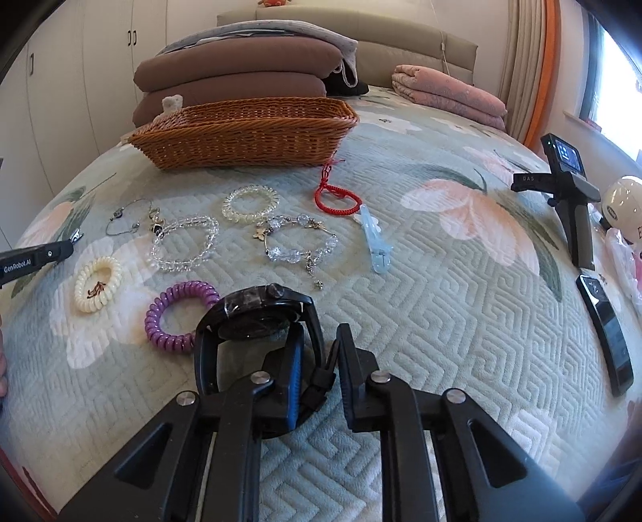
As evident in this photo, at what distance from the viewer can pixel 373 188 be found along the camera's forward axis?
0.806 ft

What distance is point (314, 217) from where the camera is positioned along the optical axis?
20.5cm

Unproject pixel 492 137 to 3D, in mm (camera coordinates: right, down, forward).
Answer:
(715, -538, 725)

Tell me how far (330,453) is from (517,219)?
0.34 m

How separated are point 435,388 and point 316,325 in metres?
0.08

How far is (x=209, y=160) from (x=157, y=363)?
237 millimetres

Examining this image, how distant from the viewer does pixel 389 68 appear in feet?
3.94

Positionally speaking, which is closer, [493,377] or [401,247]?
[493,377]

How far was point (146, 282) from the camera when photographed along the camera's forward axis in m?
0.15

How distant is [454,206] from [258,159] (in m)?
0.23

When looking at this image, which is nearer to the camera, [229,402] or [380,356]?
[229,402]

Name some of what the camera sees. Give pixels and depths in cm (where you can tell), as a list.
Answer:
- purple coil tie (179,315)
- red cord bracelet (334,197)
- cream coil tie (98,289)
- black watch (256,317): 10.2 cm
- phone (606,333)
- blue clip (374,245): 17.9 cm

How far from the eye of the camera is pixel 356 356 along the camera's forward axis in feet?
0.30

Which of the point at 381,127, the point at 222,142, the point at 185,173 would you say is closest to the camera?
the point at 222,142

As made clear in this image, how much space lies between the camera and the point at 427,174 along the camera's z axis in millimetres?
289

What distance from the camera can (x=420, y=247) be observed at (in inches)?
7.35

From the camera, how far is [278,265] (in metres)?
0.16

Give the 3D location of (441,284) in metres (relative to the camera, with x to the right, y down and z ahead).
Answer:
(0.088, 0.013, 0.162)
